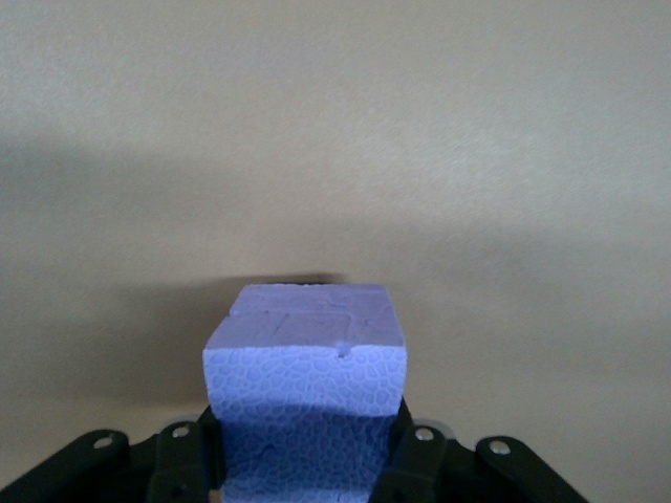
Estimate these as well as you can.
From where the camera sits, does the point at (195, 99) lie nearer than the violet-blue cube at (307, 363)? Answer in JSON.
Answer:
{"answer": false}
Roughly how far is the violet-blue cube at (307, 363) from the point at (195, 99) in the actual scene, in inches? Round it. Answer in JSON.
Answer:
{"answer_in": 5}
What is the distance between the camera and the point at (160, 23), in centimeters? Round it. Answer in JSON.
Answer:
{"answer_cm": 16}
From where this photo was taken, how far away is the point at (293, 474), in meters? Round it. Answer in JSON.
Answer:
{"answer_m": 0.13}
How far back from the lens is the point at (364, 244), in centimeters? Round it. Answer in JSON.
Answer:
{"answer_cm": 19}
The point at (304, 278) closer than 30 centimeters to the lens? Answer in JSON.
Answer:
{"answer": true}
